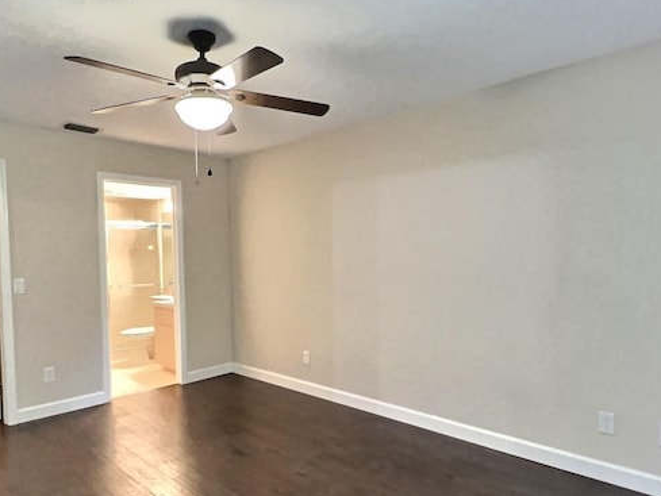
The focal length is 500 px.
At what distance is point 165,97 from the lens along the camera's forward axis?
2438 millimetres

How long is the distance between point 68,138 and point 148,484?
2.89 m

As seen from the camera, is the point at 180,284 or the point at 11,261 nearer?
the point at 11,261

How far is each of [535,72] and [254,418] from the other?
313cm

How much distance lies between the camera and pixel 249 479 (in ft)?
9.34

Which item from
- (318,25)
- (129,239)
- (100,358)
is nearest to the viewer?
(318,25)

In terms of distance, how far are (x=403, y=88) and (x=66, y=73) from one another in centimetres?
199

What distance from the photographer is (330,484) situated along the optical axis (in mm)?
2783

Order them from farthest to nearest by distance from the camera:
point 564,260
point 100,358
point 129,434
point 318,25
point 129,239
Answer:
point 129,239
point 100,358
point 129,434
point 564,260
point 318,25

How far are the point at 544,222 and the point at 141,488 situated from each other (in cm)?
282

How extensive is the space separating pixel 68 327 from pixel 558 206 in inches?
151

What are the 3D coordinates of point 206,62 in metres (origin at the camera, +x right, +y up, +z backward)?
(-0.55, 0.82, -2.24)

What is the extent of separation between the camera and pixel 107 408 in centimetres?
416

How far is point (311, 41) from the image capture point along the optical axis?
8.21ft

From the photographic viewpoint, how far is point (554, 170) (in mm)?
3035

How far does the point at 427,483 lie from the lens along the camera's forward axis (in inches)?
111

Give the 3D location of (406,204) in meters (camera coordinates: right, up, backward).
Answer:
(0.56, 0.32, -3.80)

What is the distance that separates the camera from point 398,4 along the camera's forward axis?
7.12 ft

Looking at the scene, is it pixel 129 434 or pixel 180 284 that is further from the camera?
pixel 180 284

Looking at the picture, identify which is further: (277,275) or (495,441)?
(277,275)

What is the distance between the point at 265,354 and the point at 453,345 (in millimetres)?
2180

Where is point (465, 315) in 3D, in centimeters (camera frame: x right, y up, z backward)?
(93, -47, -345)

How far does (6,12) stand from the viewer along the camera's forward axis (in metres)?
2.11
